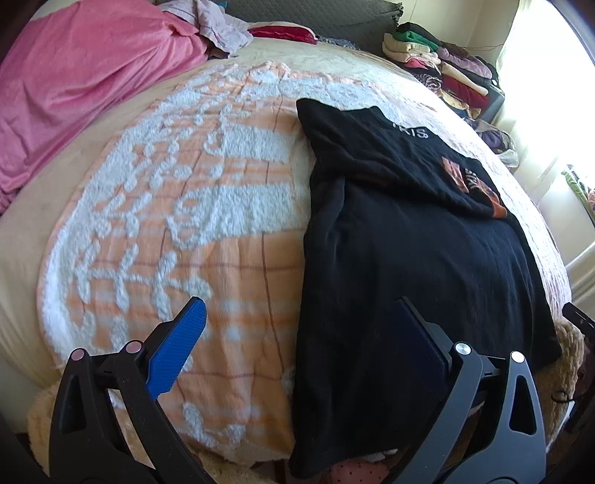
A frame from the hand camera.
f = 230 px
Find the depth of the spot at pixel (x=122, y=238). Reply in plain English.
Answer: It's roughly 152 mm from the lens.
Work out whether the spot at pixel (x=319, y=208) or the spot at pixel (x=397, y=70) is the more distant one. Reply in plain English.
Answer: My answer is the spot at pixel (x=397, y=70).
Which would the camera see as farther away: the spot at pixel (x=433, y=291) or the spot at pixel (x=277, y=361)? Reply in plain English.
Answer: That's the spot at pixel (x=433, y=291).
The spot at pixel (x=159, y=306): more than 300 mm from the lens or not?
Answer: No.
how far away is the spot at pixel (x=246, y=260) from the camera in this shot
Reply in plain English.
Answer: The spot at pixel (x=246, y=260) sits about 161 mm away.
How far is the spot at pixel (x=122, y=238) from the spot at pixel (x=277, y=361)? Reply in plain English.
Answer: About 156 mm, straight-line.
